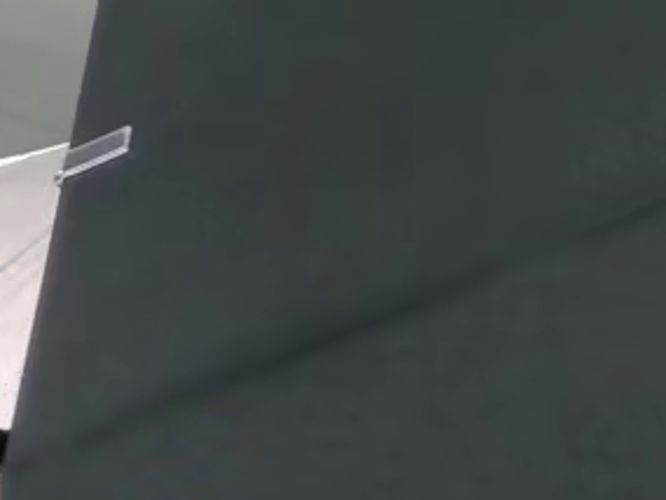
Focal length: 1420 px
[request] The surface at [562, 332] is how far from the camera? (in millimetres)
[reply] 518 mm.
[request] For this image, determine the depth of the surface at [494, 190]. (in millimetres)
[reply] 580 mm.
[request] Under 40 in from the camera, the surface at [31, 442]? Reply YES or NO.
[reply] YES.
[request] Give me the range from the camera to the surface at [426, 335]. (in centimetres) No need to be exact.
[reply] 55 cm.
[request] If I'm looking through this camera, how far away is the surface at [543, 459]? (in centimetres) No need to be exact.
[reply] 49 cm.
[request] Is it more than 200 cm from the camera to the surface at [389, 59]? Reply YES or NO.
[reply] NO.
